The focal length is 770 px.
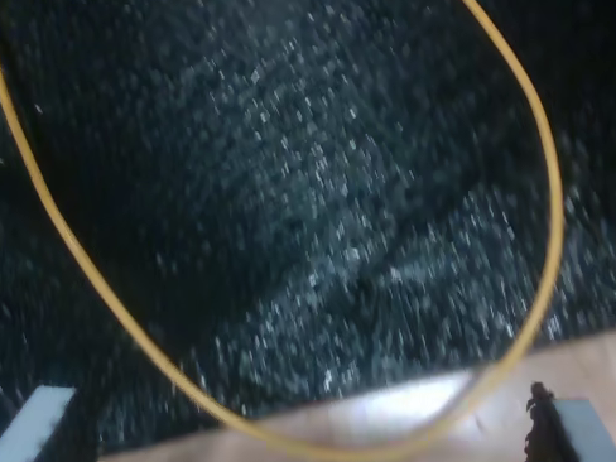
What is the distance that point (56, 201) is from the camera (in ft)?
1.43

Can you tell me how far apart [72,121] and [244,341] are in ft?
0.54

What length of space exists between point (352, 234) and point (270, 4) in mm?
150

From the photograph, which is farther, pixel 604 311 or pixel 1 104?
pixel 1 104

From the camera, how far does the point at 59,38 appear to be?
18.14 inches

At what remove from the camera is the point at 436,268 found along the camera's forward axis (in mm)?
410

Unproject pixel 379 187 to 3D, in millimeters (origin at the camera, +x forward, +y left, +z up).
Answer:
(423, -39, 24)

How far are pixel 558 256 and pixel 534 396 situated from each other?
7.4cm

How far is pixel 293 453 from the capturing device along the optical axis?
0.40m

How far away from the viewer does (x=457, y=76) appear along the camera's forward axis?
43.3 cm

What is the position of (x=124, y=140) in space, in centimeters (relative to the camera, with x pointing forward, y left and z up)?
(44.1, 10.5, 5.2)

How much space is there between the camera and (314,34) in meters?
0.45

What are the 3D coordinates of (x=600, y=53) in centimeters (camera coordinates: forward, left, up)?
(42.8, -16.3, 9.9)

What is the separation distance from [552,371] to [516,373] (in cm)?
1.8

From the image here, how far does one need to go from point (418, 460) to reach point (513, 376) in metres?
0.07

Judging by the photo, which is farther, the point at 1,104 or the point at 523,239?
the point at 1,104

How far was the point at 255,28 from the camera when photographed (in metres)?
0.45

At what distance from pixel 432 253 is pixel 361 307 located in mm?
48

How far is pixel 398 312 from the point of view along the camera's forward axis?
0.41 meters

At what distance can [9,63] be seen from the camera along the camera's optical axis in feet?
1.51
